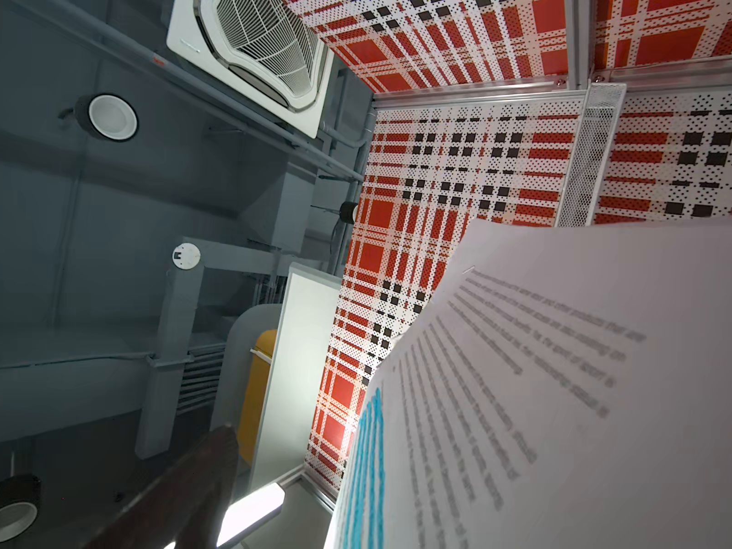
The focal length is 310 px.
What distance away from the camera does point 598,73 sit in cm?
55.4

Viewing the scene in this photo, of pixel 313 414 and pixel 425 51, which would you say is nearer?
pixel 425 51

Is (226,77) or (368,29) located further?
(226,77)

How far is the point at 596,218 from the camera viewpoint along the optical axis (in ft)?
1.859

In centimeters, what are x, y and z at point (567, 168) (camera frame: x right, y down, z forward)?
(40.0, -19.6, 59.9)

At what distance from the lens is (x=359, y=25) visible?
0.580 m

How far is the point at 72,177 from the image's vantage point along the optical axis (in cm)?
214.3

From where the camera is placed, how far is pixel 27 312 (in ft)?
7.030

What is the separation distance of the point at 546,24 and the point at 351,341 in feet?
2.524

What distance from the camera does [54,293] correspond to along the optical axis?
7.262 feet

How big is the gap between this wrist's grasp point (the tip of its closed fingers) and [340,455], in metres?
0.898

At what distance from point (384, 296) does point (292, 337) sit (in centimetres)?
45.1

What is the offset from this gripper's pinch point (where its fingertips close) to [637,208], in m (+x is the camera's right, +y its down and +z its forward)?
(0.480, -0.158, 0.437)

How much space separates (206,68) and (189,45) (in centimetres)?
10.6

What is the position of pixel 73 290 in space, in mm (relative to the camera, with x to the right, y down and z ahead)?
(-2123, 107, 2278)

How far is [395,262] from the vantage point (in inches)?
32.77

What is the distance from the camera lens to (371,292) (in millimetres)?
872

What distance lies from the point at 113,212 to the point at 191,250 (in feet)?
2.802

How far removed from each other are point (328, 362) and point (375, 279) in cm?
28.8

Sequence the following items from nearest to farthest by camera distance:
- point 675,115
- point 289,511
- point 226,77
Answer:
point 675,115 → point 289,511 → point 226,77

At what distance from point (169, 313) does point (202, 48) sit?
146.1 cm

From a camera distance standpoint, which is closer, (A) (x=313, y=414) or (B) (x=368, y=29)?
(B) (x=368, y=29)

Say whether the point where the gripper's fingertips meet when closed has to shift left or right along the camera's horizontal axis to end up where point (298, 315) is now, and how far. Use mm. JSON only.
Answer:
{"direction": "left", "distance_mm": 239}

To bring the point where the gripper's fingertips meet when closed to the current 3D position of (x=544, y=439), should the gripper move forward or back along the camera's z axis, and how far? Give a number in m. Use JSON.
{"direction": "back", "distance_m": 0.044}

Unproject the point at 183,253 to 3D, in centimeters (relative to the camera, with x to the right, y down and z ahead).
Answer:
(-117.5, -12.9, 200.5)

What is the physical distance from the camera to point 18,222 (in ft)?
6.597

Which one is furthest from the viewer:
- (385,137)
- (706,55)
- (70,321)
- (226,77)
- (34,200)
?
(70,321)
